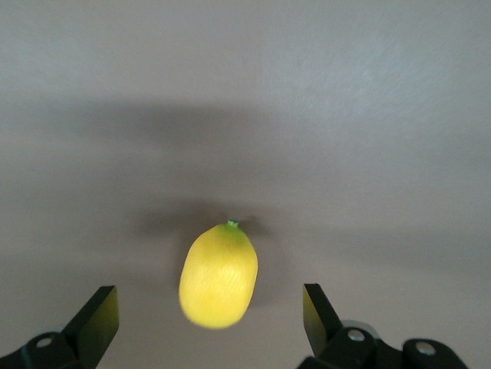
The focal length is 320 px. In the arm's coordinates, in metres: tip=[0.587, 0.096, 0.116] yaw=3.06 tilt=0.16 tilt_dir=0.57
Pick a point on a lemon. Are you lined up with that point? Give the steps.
Lemon: at (219, 268)
Where the gripper would land: (235, 214)
Gap right in the picture ≈ -0.006 m
Gap up in the picture ≈ -0.025 m
Picture right, in the arm's axes = (cos(yaw), sin(yaw)) = (cos(3.06), sin(3.06)) = (-0.997, 0.082)
Picture up, in the arm's axes = (-sin(yaw), cos(yaw)) = (-0.082, -0.997)
Move = gap right * picture right + gap up * picture up = -0.006 * (-0.997, 0.082) + (-0.025) * (-0.082, -0.997) = (0.008, 0.024) m
Target = tip + move = (0.587, 0.096) + (0.008, 0.024) = (0.595, 0.120) m
Length of the move = sqrt(0.008^2 + 0.024^2) = 0.025 m
Lined up (within 0.02 m)? 0.025 >= 0.02, so no
